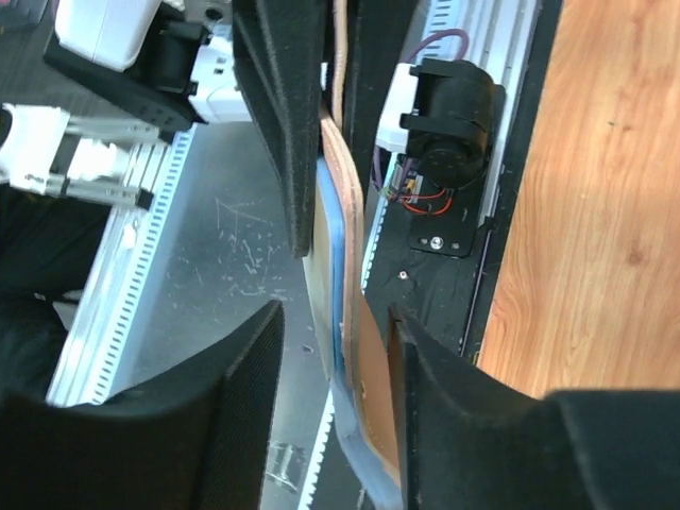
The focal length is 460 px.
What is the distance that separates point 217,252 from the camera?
24.53 inches

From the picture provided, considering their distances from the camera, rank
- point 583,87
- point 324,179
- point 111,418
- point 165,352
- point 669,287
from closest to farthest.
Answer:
1. point 111,418
2. point 324,179
3. point 669,287
4. point 583,87
5. point 165,352

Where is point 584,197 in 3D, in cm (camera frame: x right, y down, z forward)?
(24.0, -5.7, 43.7)

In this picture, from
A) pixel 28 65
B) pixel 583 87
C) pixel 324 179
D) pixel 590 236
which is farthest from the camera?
pixel 28 65

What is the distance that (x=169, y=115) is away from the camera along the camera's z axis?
39.9 cm

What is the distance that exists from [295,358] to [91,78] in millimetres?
341

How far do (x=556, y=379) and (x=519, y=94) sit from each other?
12.09 inches

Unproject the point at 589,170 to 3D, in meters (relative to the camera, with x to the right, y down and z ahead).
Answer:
(0.247, -0.084, 0.442)

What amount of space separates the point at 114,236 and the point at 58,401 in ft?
0.836

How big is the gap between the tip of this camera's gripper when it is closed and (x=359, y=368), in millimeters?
26

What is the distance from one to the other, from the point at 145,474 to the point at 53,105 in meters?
2.949

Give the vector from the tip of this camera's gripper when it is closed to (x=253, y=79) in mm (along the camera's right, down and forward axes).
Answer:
(-29, -80, 9)

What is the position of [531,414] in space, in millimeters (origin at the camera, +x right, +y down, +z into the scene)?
(16, 13, 37)

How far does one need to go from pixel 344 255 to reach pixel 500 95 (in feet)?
1.497

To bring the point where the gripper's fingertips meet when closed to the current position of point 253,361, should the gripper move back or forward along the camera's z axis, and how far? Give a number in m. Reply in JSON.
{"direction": "back", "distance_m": 0.047}

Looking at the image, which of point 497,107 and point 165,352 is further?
point 165,352

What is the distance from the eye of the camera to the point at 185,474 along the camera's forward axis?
6.2cm

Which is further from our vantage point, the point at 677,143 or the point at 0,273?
the point at 0,273

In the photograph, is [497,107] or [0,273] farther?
[0,273]

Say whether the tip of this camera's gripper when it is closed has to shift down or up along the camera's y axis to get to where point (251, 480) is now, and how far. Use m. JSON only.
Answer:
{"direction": "down", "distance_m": 0.031}

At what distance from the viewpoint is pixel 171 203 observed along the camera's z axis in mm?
687

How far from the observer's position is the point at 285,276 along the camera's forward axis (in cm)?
56.4

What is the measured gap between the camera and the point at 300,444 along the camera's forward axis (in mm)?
504

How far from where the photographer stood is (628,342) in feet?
1.288

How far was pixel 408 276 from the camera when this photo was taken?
1.624 feet

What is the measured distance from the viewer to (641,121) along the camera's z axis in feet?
1.414

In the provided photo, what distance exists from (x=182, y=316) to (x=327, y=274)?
548mm
